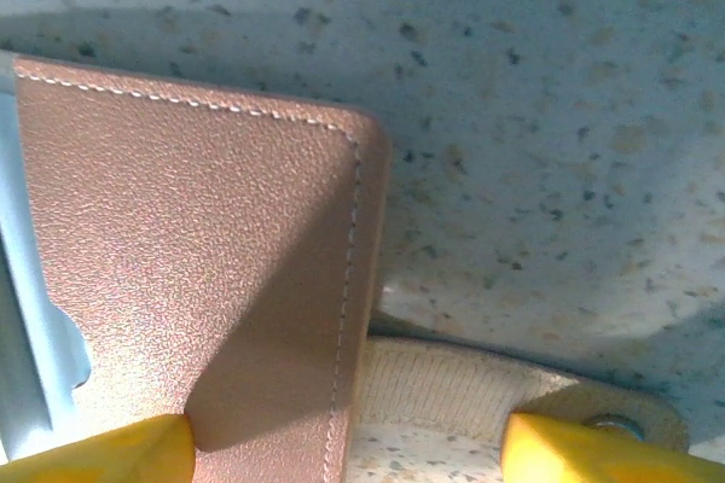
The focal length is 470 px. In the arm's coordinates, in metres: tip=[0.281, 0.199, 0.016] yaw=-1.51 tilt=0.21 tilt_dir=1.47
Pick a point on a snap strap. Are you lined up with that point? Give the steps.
Snap strap: at (483, 390)
Where the gripper would land: (347, 437)
Offset right in the picture ~ 0.026 m
Offset up in the picture ~ 0.010 m
Picture right, in the arm's axes = (cos(yaw), sin(yaw)) = (cos(-1.51), sin(-1.51)) = (0.061, -0.998)
Picture up, in the arm's axes = (-sin(yaw), cos(yaw)) = (0.998, 0.061)
Move = offset right * picture right + offset up * picture up = 0.026 * (0.061, -0.998) + 0.010 * (0.998, 0.061) = (0.012, -0.025) m
New position = tip + move = (0.281, 0.199) + (0.012, -0.025) = (0.293, 0.174) m
Distance to move = sqrt(0.012**2 + (-0.025)**2) = 0.028 m
Lined up (within 0.02 m)? 0.028 >= 0.02, so no
